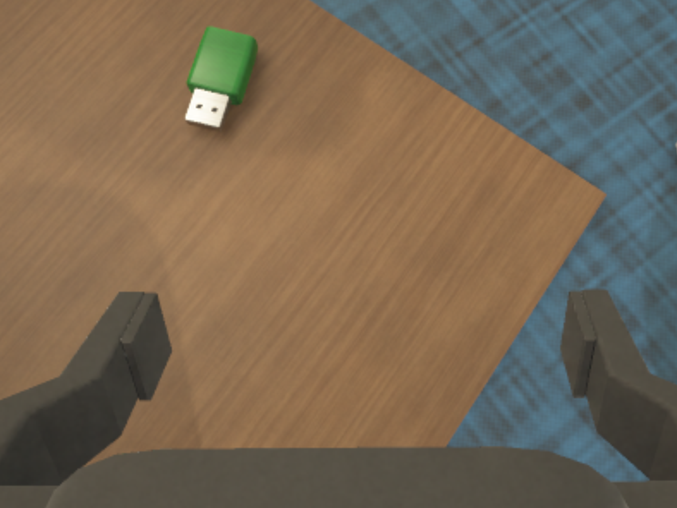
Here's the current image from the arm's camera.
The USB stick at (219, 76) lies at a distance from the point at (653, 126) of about 15.7 centimeters.
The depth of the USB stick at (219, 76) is 23.7 centimeters.
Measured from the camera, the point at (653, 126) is 24.0 centimeters away.
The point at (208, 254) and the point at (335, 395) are 6.2 centimeters apart.
